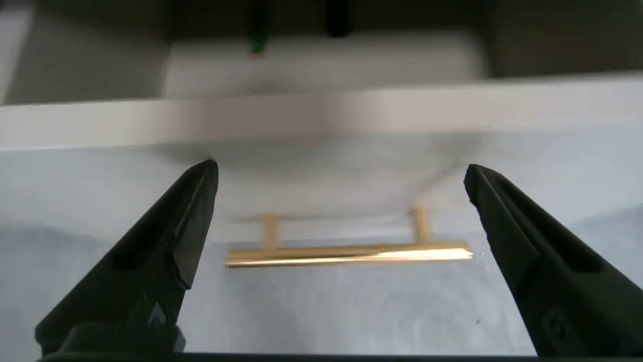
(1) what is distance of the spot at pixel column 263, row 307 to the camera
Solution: Around 641 millimeters.
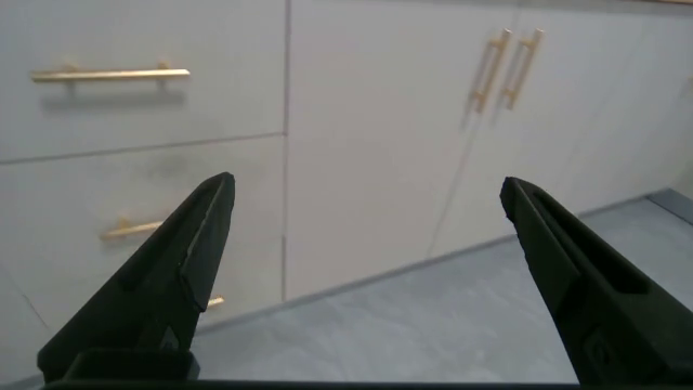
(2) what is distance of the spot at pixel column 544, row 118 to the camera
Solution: Around 867 millimeters.
